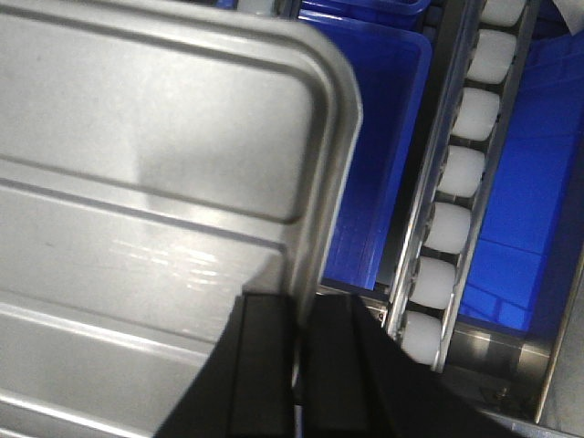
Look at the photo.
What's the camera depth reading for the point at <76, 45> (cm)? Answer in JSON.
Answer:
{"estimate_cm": 11.5}
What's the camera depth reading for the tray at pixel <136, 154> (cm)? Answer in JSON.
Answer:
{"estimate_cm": 12.0}
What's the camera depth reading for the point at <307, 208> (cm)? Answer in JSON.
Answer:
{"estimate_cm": 11.7}
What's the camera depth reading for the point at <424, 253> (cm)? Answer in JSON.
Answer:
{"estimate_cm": 27.4}
